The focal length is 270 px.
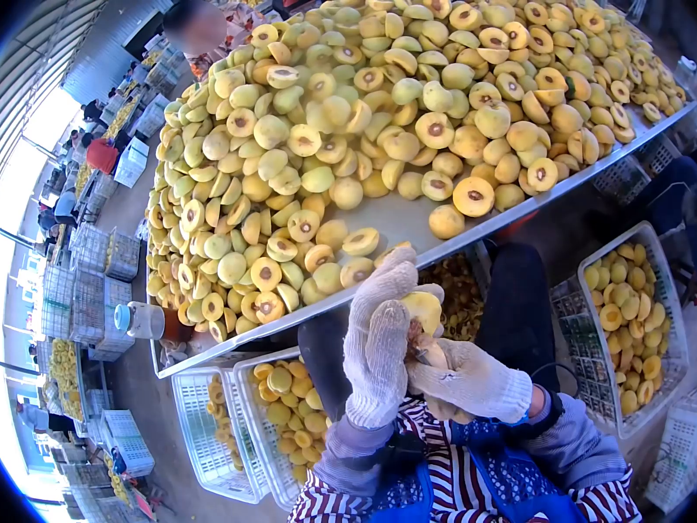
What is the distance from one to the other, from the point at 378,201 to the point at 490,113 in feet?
0.977

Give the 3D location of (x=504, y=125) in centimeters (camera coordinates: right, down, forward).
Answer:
(28.2, -24.8, 38.2)

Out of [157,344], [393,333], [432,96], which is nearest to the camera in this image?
[393,333]

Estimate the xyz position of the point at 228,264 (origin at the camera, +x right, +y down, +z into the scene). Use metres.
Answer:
(-0.254, 0.007, 0.527)

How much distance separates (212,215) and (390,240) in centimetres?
39.3

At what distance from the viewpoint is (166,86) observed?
9.478 feet

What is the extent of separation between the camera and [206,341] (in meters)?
0.655

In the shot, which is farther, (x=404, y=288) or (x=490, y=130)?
(x=490, y=130)

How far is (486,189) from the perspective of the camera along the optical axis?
0.433m

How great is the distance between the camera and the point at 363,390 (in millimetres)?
215

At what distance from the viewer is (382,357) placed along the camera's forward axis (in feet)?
0.644

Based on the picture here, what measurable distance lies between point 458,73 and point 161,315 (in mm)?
905

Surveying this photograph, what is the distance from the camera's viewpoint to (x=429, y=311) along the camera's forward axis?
23.1cm

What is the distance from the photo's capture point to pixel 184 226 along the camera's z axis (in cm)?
54.2

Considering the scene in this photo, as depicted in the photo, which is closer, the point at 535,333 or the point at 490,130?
the point at 535,333

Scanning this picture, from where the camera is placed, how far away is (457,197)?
46.1cm

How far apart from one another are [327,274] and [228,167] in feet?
1.056

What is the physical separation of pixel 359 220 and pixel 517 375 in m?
0.440

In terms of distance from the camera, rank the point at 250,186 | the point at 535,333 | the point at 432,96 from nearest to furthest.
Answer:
the point at 535,333 < the point at 432,96 < the point at 250,186

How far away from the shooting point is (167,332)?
669 millimetres

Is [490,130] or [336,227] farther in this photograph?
[336,227]

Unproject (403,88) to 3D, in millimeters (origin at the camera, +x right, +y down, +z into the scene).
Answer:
(100, -325, 421)

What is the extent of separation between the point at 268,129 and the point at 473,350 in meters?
0.494
